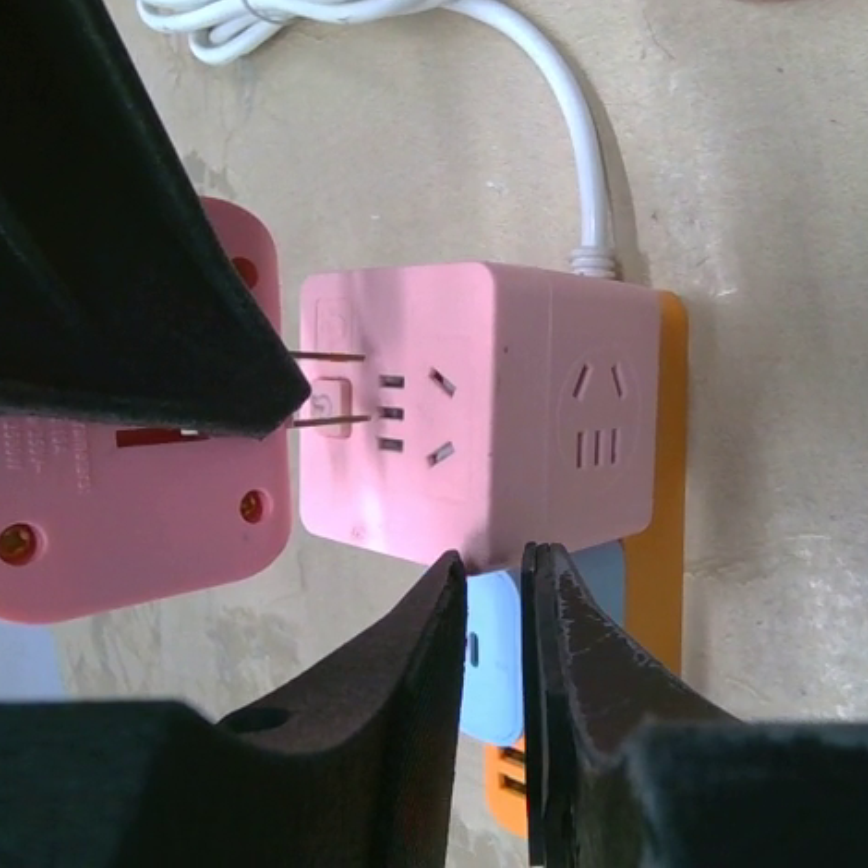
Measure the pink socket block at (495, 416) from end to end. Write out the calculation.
True size ≈ 7.8 cm
Endpoints: (309, 414), (654, 418)
Size in the image = √((654 − 309)² + (418 − 414)²) = 345 px
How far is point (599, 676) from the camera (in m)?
0.09
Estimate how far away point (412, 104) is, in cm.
27.4
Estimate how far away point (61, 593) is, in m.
0.12
